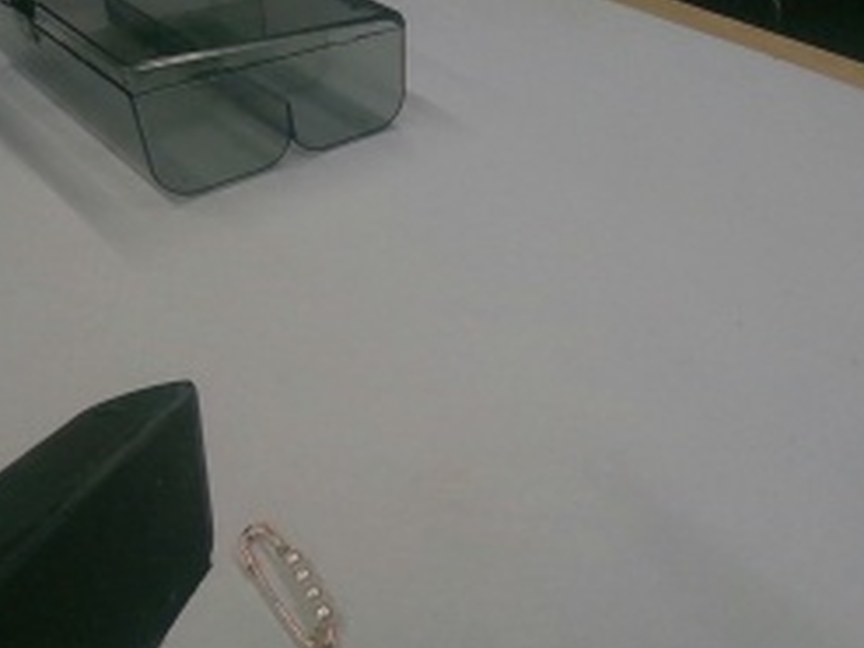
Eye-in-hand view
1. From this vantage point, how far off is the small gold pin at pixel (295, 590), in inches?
6.9
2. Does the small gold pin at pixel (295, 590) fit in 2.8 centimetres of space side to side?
Yes.
